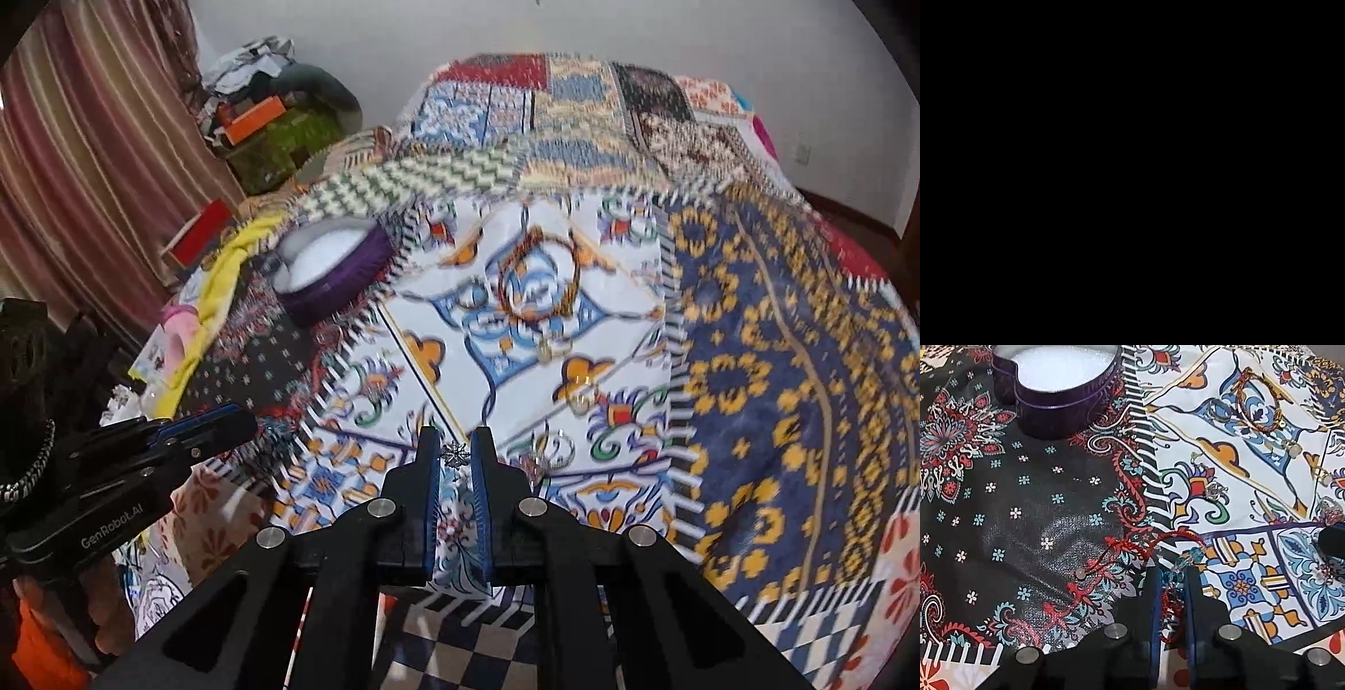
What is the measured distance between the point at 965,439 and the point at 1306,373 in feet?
1.15

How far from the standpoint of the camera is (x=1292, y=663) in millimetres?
62

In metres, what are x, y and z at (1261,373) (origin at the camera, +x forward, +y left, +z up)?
(0.236, -0.123, 0.143)

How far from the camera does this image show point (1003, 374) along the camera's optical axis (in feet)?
0.55

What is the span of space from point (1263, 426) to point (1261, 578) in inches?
5.90

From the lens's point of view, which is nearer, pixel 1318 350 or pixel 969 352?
pixel 969 352

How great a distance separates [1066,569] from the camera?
12.4 centimetres

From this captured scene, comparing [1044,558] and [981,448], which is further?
[981,448]

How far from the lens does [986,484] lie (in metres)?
0.14

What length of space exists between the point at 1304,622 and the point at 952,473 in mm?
211

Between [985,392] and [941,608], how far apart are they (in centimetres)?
16.1

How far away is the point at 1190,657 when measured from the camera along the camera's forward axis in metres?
0.07

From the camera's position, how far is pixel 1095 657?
7.2cm

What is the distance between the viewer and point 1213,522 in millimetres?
154

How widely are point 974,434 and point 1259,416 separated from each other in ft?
0.75

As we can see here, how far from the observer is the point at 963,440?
158 mm

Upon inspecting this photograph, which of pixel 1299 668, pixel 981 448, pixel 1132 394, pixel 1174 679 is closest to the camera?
pixel 1299 668

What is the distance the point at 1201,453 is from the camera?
0.592 ft

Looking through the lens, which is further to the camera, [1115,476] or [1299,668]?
[1115,476]

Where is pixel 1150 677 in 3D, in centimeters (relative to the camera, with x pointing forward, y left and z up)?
(6.8, -0.3, -4.3)

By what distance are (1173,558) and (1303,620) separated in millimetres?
75

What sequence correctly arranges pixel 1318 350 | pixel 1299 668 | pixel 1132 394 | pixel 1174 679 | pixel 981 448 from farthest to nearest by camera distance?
pixel 1318 350 → pixel 1132 394 → pixel 981 448 → pixel 1174 679 → pixel 1299 668

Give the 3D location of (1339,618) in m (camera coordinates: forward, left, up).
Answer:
(0.118, -0.108, -0.057)
